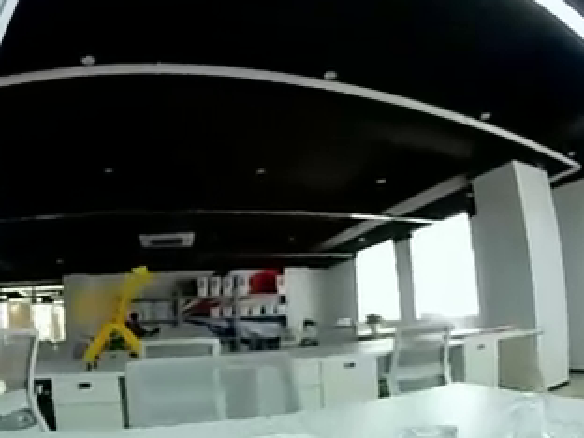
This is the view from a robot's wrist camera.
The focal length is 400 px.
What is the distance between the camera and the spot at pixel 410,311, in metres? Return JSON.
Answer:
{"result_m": 5.128}
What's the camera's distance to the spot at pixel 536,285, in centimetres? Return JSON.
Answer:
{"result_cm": 361.2}
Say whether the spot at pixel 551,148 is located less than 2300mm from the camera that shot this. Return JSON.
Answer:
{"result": false}
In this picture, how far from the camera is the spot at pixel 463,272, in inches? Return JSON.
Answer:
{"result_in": 190.2}
